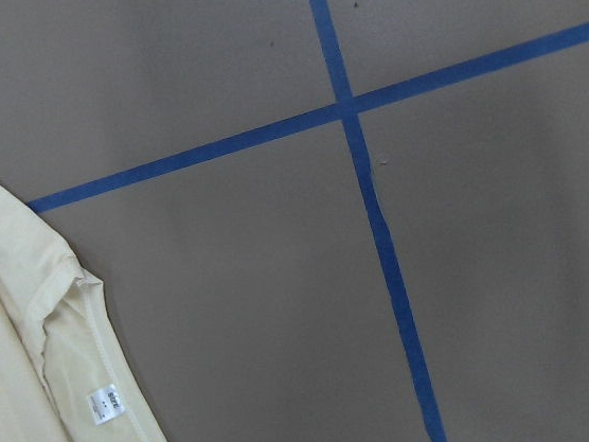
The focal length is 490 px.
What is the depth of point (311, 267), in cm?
29.6
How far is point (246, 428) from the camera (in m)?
0.305
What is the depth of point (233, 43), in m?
0.308
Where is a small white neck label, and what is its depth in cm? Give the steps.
Position in the image: (104, 402)
Opposite edges: (98, 390), (111, 418)
Span in pixels = √((111 − 98)² + (418 − 390)²) = 31 px
Real span ≈ 2.0 cm
Depth = focal length × real span ÷ span in pixels = 490 × 2.0 ÷ 31 = 31.6 cm
